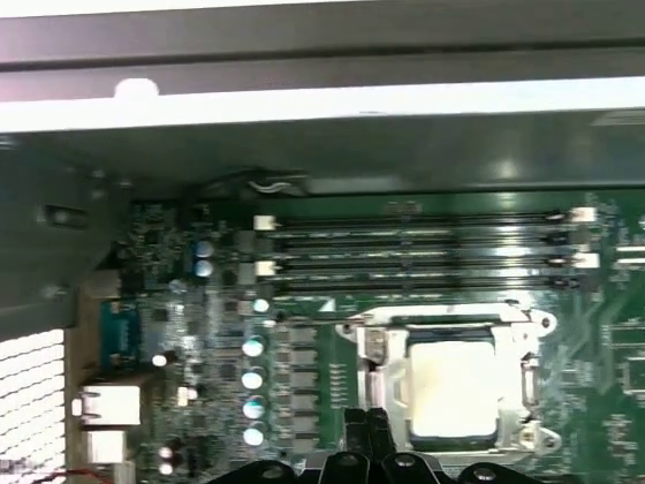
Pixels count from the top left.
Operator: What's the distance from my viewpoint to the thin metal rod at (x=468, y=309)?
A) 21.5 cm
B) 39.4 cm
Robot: A)
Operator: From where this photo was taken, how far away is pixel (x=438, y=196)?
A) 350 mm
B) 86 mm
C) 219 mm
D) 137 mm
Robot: C)
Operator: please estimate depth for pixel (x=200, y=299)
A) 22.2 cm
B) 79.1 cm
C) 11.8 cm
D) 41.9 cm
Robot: A)
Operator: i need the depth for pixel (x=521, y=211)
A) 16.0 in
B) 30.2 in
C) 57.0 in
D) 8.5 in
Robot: D)
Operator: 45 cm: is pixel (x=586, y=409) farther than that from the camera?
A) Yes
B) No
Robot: B)
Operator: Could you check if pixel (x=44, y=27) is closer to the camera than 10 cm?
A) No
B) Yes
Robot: B)
